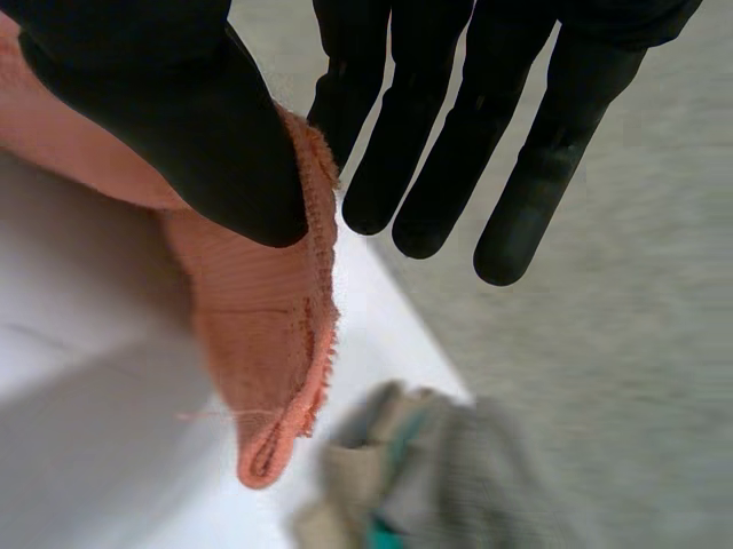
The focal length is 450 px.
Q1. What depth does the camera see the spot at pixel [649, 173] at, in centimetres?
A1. It's roughly 55.7 cm from the lens.

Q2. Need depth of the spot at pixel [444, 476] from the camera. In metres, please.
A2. 0.288 m.

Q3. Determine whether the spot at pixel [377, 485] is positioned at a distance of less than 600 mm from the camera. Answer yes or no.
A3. yes

